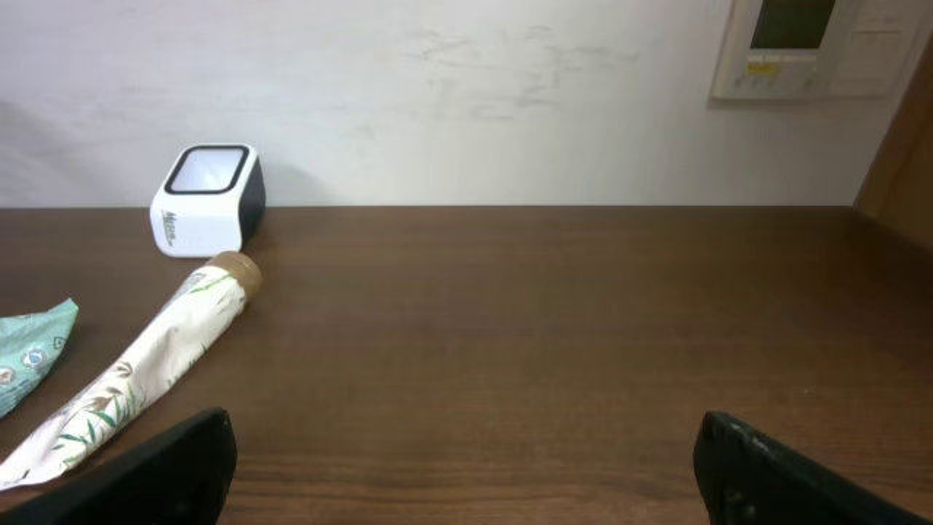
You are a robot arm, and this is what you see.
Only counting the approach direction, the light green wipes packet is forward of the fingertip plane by 0.21 m.
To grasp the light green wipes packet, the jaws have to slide left.
